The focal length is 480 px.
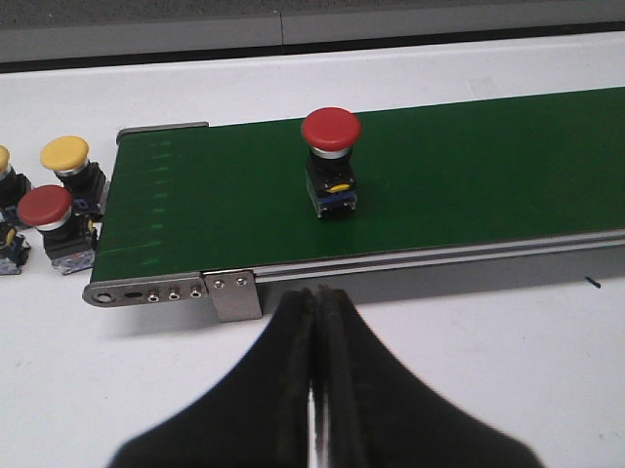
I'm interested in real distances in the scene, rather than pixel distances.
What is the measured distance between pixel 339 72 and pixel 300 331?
1.720 feet

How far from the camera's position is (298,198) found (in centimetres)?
36.7

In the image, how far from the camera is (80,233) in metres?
0.390

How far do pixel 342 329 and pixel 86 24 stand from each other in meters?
0.584

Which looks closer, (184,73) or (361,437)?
(361,437)

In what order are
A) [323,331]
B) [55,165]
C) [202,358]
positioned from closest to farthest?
[323,331]
[202,358]
[55,165]

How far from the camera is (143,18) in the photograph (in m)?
0.556

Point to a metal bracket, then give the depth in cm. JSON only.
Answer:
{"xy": [236, 295], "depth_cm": 35.0}

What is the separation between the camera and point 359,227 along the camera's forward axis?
1.141 feet

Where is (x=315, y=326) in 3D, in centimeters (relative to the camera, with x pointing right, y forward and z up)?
(0.1, 10.9, -2.6)

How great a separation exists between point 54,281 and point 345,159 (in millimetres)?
273

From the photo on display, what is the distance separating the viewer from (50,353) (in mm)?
368

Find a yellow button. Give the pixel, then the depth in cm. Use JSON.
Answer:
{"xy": [68, 164], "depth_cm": 38.9}

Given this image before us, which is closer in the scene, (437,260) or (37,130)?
(437,260)

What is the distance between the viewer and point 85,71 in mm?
591

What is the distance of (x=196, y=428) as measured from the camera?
62 millimetres

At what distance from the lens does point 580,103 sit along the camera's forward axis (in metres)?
0.428

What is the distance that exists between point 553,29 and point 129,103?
0.532 m

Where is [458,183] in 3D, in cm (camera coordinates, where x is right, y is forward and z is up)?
(11.2, 37.2, 2.2)
